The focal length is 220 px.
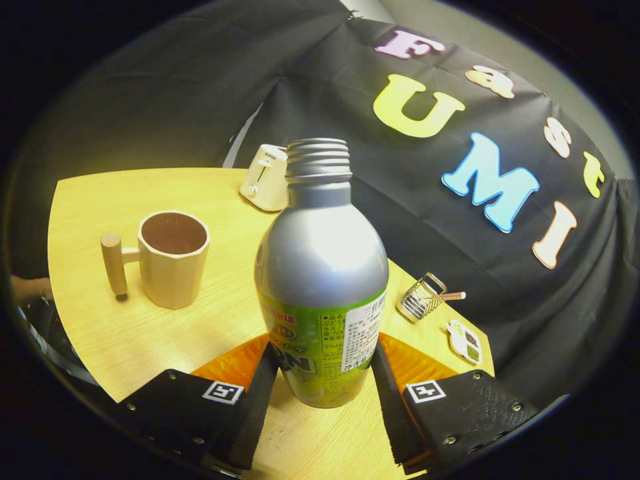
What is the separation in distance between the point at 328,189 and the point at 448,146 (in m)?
0.757

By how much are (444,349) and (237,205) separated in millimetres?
674

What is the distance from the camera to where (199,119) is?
2.317 ft

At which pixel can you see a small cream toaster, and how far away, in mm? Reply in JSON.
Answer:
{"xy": [266, 177], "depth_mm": 517}

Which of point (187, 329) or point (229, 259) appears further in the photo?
point (229, 259)

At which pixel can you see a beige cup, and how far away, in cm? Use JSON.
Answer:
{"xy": [174, 260], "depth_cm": 18.8}

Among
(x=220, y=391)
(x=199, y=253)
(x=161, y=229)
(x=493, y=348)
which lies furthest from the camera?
(x=493, y=348)

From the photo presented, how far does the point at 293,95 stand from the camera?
0.790 metres

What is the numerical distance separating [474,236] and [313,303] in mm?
754

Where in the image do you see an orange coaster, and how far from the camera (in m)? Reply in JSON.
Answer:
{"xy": [231, 365], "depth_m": 0.092}

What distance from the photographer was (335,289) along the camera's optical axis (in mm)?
76

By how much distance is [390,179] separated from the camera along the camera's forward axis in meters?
0.711

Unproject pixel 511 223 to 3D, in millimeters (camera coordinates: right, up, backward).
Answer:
(659, 76, -537)

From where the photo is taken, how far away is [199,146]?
818 mm

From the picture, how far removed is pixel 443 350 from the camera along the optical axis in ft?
1.252

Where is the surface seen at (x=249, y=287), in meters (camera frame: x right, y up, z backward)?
(-0.114, -0.085, -0.330)

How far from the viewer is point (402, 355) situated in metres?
0.102

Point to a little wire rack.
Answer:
(423, 297)

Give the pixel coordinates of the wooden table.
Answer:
(106, 333)

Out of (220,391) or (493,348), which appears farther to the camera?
(493,348)

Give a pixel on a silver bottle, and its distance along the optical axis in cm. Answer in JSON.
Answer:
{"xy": [321, 267], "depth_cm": 7.6}

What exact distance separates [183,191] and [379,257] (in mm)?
634

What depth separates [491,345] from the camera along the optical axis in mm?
608
